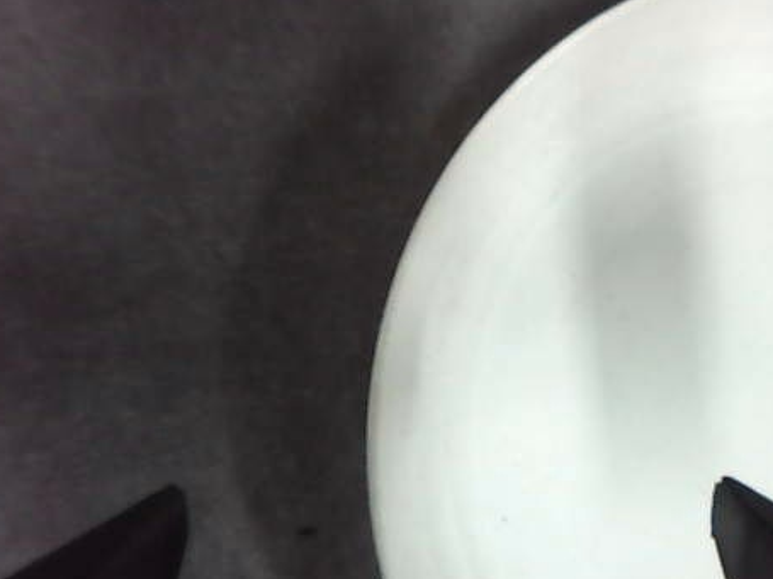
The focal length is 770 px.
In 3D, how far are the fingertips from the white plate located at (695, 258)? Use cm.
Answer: 9.6 centimetres.
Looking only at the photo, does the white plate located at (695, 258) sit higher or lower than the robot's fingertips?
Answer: Higher.
